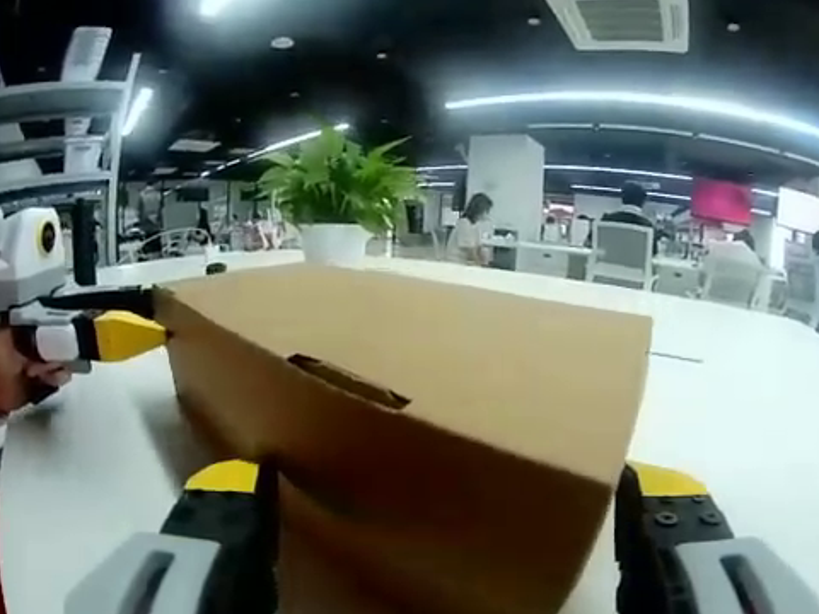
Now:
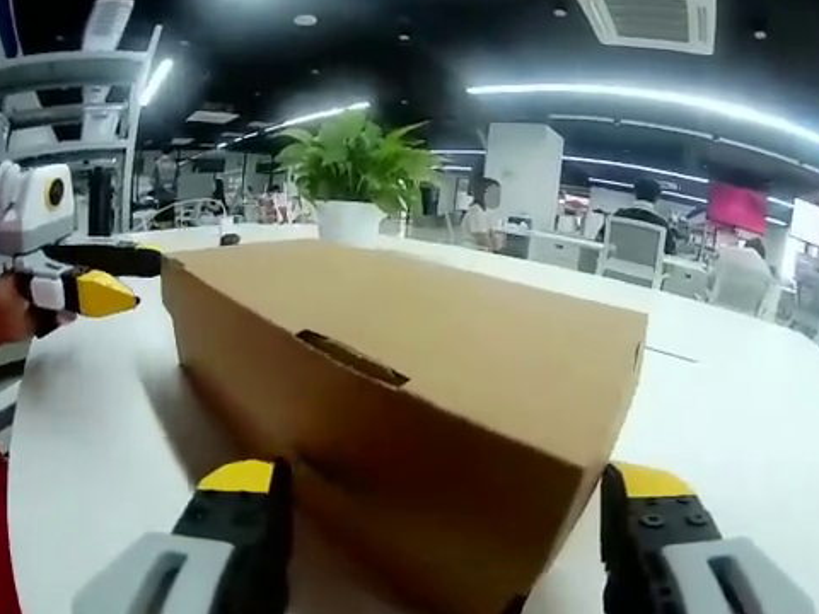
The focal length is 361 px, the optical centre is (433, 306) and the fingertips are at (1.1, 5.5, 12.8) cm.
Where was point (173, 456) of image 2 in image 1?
[170, 484]
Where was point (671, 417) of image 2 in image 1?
[682, 419]
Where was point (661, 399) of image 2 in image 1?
[666, 401]
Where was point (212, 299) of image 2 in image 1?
[203, 327]
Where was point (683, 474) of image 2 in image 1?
[696, 474]
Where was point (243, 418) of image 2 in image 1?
[238, 444]
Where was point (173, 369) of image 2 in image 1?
[170, 400]
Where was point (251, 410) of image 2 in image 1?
[246, 436]
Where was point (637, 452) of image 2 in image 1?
[648, 451]
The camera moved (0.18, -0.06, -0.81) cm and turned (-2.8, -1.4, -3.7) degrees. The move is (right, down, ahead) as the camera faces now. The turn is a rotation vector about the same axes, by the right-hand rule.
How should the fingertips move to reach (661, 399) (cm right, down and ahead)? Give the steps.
Match in image 1: (666, 401)
Lens distortion: too large to triangulate
Depth by eye ≈ 27.3 cm
Right of the camera ≈ 20.7 cm
Down from the camera ≈ 8.5 cm
From the fingertips = (right, down, depth) − fingertips = (20.7, 8.5, 27.3) − (1.1, 5.5, 12.8) = (19.6, 3.0, 14.5) cm
Between the fingers? no
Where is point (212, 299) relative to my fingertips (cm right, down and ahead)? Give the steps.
Match in image 1: (203, 327)
Lens distortion: too large to triangulate
Depth by eye ≈ 14.5 cm
Right of the camera ≈ -10.3 cm
Down from the camera ≈ -0.4 cm
From the fingertips = (right, down, depth) − fingertips = (-10.3, -0.4, 14.5) − (1.1, 5.5, 12.8) = (-11.4, -5.9, 1.7) cm
Between the fingers? no
